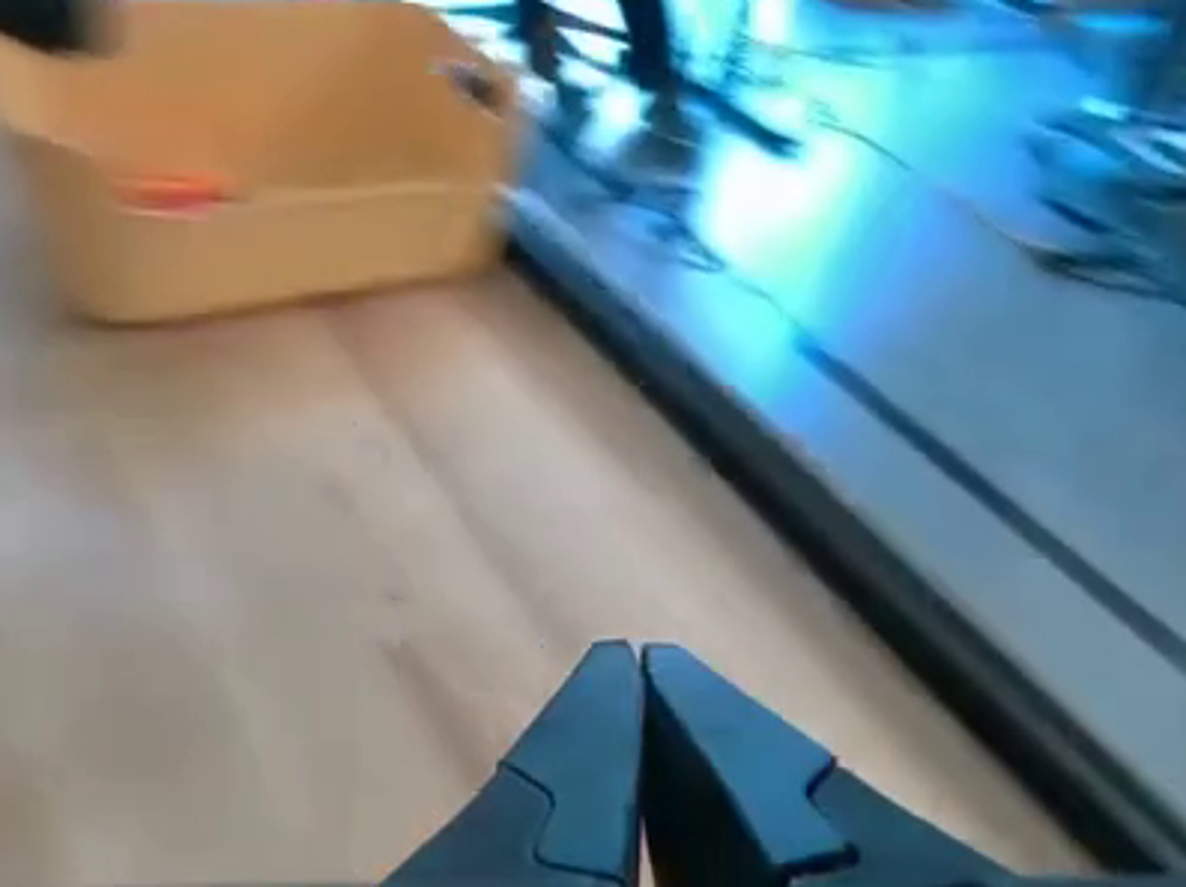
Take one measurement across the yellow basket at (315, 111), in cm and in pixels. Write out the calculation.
Physical size ≈ 19.1 cm
Opposite edges: (26, 173), (514, 107)
Apparent size = √((514 − 26)² + (173 − 107)²) = 492 px
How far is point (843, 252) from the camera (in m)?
2.592
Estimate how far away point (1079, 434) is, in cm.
209.2
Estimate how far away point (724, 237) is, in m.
2.561
